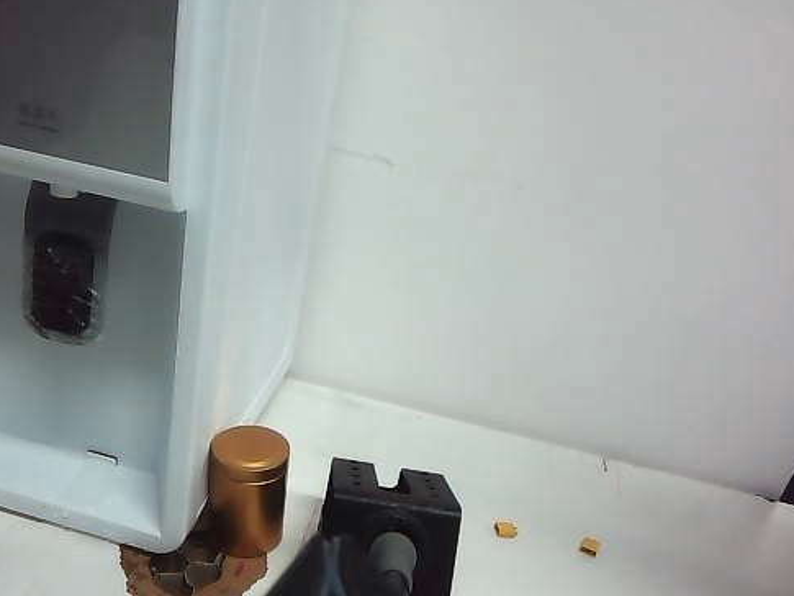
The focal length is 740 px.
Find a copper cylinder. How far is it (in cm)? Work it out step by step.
Position in the image: (248, 454)
Edges: (239, 555), (251, 426)
Size in the image = sqrt((251 - 239)^2 + (555 - 426)^2) = 130 px
True size: about 7.6 cm
Depth = focal length * true size / size in the image = 740 * 7.6 / 130 = 43.3 cm
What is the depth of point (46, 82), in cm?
31.1
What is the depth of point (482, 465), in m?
0.57
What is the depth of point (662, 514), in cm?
54.8
